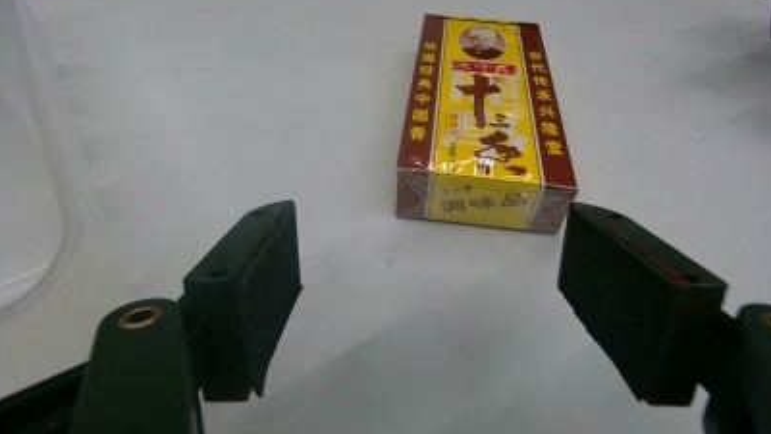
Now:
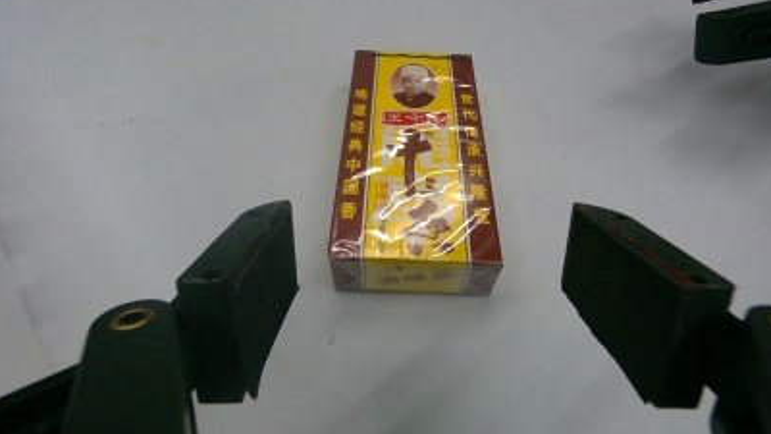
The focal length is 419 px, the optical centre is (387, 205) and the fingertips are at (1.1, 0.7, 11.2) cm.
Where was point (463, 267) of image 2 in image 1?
[535, 190]
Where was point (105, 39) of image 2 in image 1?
[186, 7]
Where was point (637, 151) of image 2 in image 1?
[707, 124]
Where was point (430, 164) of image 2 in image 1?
[500, 103]
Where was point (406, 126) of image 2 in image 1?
[475, 72]
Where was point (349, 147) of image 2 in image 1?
[419, 85]
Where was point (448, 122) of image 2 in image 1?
[517, 72]
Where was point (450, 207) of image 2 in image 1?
[521, 138]
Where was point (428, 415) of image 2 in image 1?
[484, 355]
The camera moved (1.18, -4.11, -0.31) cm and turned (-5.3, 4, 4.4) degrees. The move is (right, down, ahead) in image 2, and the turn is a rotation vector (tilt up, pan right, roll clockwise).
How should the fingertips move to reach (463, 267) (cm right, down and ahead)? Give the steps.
Match in image 1: (535, 190)
Lens distortion: small
With the camera's turn undone = (535, 190) rotated by (5.3, -4, -4.4) degrees = (501, 142)
Parallax in y = 142 − 267 = -125 px
Pixels from centre = 142 − 205 = -63 px
Depth = (focal length × move down − pixels from centre × move ahead) / parallax = (419 × (-4.11) − (-63) × (-0.31)) / (-125) = (-1722.09 − 19.53) / (-125) = -1741.62 / (-125) = 13.9 cm
Right of the camera = (x − centre x) × depth / focal length = (463 − 387) × 13.9 / 419 = 2.5 cm
Down from the camera = (y − centre y) × depth / focal length = (267 − 205) × 13.9 / 419 = 2.1 cm
Offset = (right, down, depth) − fingertips = (2.5, 2.1, 13.9) − (1.1, 0.7, 11.2) = (1.4, 1.4, 2.7) cm
Is that point where the fingertips would close? no
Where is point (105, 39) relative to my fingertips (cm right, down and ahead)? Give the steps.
Match in image 1: (186, 7)
Lens distortion: small
With the camera's turn undone = (186, 7) rotated by (5.3, -4, -4.4) degrees = (120, -33)
Parallax in y = -33 − 39 = -72 px
Pixels from centre = -33 − 205 = -238 px
Depth = (focal length × move down − pixels from centre × move ahead) / parallax = (419 × (-4.11) − (-238) × (-0.31)) / (-72) = (-1722.09 − 73.78) / (-72) = -1795.87 / (-72) = 24.9 cm
Right of the camera ≈ -17.0 cm
Down from the camera ≈ -10.0 cm
Offset = (right, down, depth) − fingertips = (-17.0, -10.0, 24.9) − (1.1, 0.7, 11.2) = (-18.1, -10.7, 13.7) cm
Is that point where the fingertips would close? no
